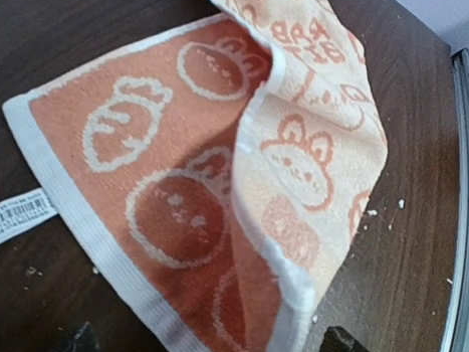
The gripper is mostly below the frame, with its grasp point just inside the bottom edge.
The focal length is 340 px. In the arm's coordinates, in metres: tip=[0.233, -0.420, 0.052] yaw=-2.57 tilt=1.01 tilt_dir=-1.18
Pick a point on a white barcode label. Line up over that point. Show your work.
White barcode label: pixel (17, 214)
Spot straight below the gripper: (182, 350)
Gap right in the image ≈ -0.077 m
Gap up in the image ≈ 0.049 m
Image right, in the arm's axes = (cos(yaw), sin(yaw)) = (cos(-2.57), sin(-2.57)) = (-0.841, -0.541)
Image up, in the arm's axes = (-sin(yaw), cos(yaw)) = (0.541, -0.841)
Move = gap right × image right + gap up × image up = -0.077 × (-0.841, -0.541) + 0.049 × (0.541, -0.841) = (0.091, 0.000) m
Target = tip + move = (0.233, -0.420) + (0.091, 0.000) = (0.324, -0.420) m
Distance to move = √(0.091² + 0.000²) = 0.091 m
Lined up before moving (within 0.02 m)? 0.091 ≥ 0.02, so no
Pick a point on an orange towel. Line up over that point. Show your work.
Orange towel: pixel (209, 157)
Spot straight below the gripper: (182, 350)
Gap right in the image ≈ 0.010 m
Gap up in the image ≈ 0.095 m
Image right, in the arm's axes = (cos(yaw), sin(yaw)) = (cos(-2.57), sin(-2.57)) = (-0.841, -0.541)
Image up, in the arm's axes = (-sin(yaw), cos(yaw)) = (0.541, -0.841)
Move = gap right × image right + gap up × image up = 0.010 × (-0.841, -0.541) + 0.095 × (0.541, -0.841) = (0.043, -0.085) m
Target = tip + move = (0.233, -0.420) + (0.043, -0.085) = (0.276, -0.505) m
Distance to move = √(0.043² + (-0.085)²) = 0.095 m
Lined up before moving (within 0.02 m)? 0.095 ≥ 0.02, so no
